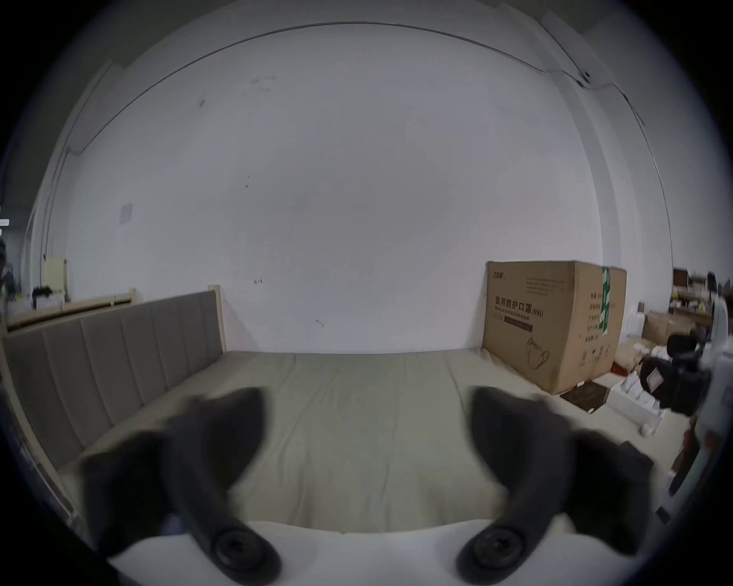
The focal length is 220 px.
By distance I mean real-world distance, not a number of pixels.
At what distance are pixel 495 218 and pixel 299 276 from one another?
114.8cm

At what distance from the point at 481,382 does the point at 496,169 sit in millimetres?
1193

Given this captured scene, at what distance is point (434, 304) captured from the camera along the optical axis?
1.120 m

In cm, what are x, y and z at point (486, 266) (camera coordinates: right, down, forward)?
(67.8, -15.5, 110.9)

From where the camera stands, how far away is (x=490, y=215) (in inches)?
42.17

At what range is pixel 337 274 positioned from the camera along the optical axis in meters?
1.080

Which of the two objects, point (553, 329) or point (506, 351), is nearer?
point (553, 329)

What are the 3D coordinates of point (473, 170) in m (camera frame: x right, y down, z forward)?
(0.619, -0.720, 1.034)

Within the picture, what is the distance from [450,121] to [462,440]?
5.117 feet

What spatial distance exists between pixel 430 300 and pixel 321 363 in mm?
635

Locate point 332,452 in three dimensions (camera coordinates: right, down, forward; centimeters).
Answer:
(-8.3, 38.6, 43.4)

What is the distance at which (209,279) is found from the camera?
1.042 metres

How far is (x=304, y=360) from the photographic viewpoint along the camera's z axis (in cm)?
100.0

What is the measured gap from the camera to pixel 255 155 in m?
0.981

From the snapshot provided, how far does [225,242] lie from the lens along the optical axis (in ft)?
3.372

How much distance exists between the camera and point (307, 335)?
1.104 m

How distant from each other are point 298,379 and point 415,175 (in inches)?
44.87

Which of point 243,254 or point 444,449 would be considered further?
point 243,254

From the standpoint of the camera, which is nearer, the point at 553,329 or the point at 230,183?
the point at 553,329

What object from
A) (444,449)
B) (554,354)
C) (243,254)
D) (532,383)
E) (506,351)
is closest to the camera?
(444,449)

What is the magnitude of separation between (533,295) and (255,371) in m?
1.246

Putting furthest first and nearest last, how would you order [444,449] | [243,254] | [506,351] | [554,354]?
[243,254] → [506,351] → [554,354] → [444,449]

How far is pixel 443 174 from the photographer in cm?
103.7
